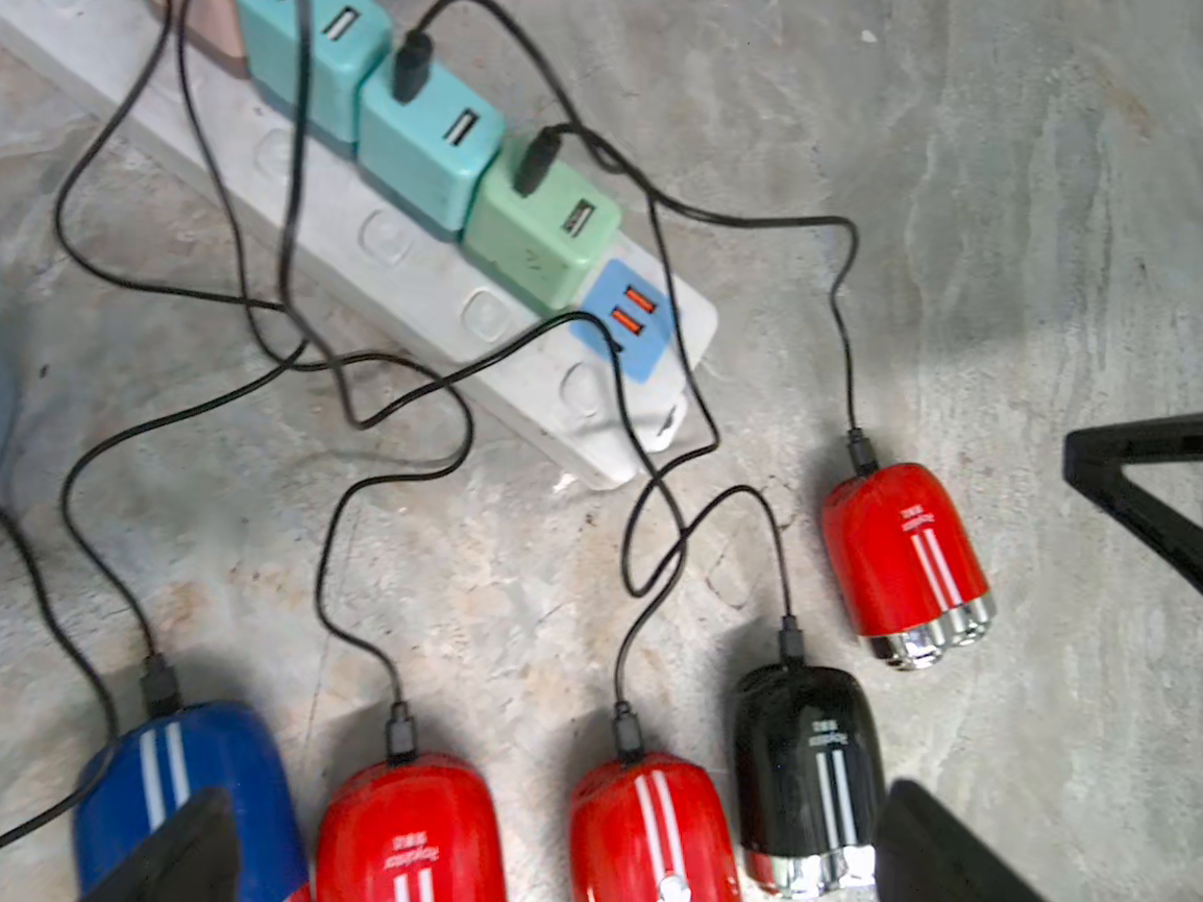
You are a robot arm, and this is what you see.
relative to the mint-green adapter at 545,226, is the blue shaver at 217,748 left or right in the picture?
=> Left
is the blue shaver at 217,748 left or right of the black shaver at 811,769 in this picture?
=> Left
Check this for me: is the black shaver at 811,769 wider than 9.3 centimetres? True or false?
=> False
In the photo, does the white power strip at 394,247 lie right or left of the blue panel at 623,320?
=> Left
For grasp planning: is the width of the mint-green adapter at 545,226 less than 2 centimetres? True or false?
=> False
To land on the white power strip at 394,247, should the black shaver at 811,769 move up or down on screen?
=> Up
The blue shaver at 217,748 won't move. To reach it, does the white power strip at 394,247 go up or down in the image?
=> Down
Using the mint-green adapter at 545,226 as the origin, is the blue shaver at 217,748 up or down along the image's vertical axis?
=> Down
